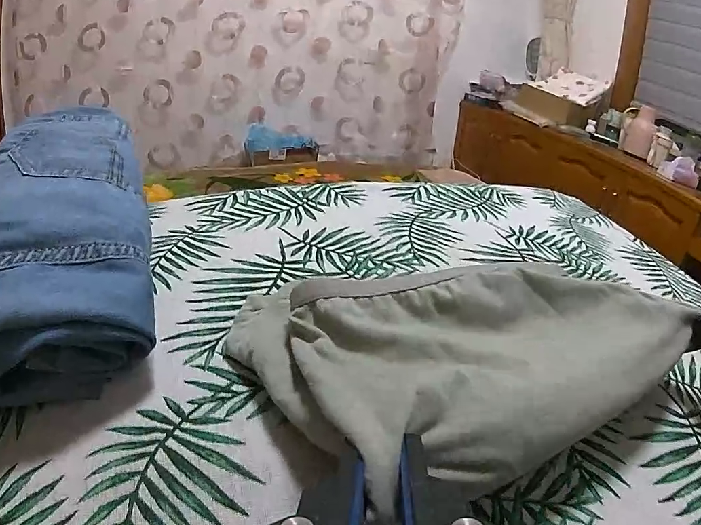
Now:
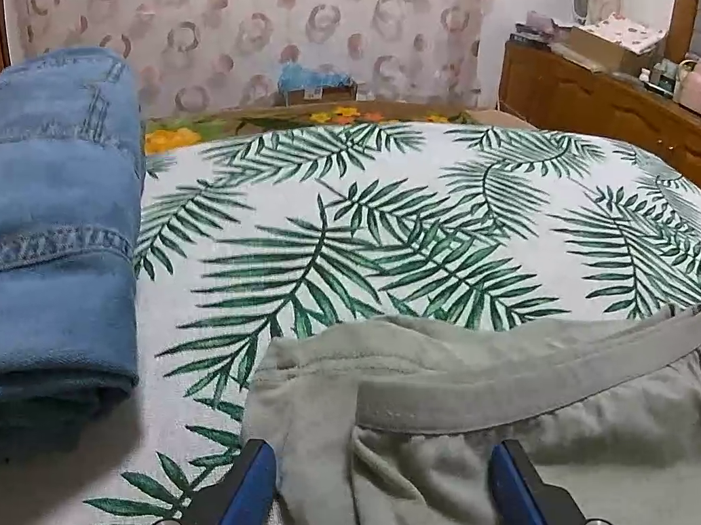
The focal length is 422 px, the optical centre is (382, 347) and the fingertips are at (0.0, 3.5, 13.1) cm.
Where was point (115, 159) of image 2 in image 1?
[133, 200]
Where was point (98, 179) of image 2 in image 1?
[123, 212]
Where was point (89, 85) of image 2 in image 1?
[105, 141]
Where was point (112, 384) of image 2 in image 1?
[139, 340]
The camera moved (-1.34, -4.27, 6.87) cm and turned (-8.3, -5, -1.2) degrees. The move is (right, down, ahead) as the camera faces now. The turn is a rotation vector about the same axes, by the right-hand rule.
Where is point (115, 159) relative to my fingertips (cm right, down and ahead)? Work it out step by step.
Same point in image 1: (133, 200)
Lens distortion: noticeable, but triangulation still works here
Without the rotation = (133, 200) rotated by (8.3, 5, 1.2) degrees = (170, 131)
Shift in x = 170 - 115 = 55 px
Pixels from centre = 170 - 382 = -212 px
Depth = (focal length * move right - pixels from centre * move ahead) / shift = (422 * (-1.34) - (-212) * 6.87) / 55 = (-565.48 - (-1456.44)) / 55 = 890.96 / 55 = 16.2 cm
Right of the camera ≈ -13.2 cm
Down from the camera ≈ -9.2 cm
From the fingertips = (right, down, depth) - fingertips = (-13.2, -9.2, 16.2) - (0.0, 3.5, 13.1) = (-13.2, -12.7, 3.1) cm
If I closed now, would that point be between the fingertips? no
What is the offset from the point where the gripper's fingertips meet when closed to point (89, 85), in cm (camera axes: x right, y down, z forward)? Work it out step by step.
Same point in image 1: (105, 141)
Lens distortion: too large to triangulate
Depth ≈ 17.3 cm
Right of the camera ≈ -18.1 cm
Down from the camera ≈ -16.1 cm
From the fingertips = (right, down, depth) - fingertips = (-18.1, -16.1, 17.3) - (0.0, 3.5, 13.1) = (-18.1, -19.6, 4.2) cm
If I closed now, would that point be between the fingertips? no
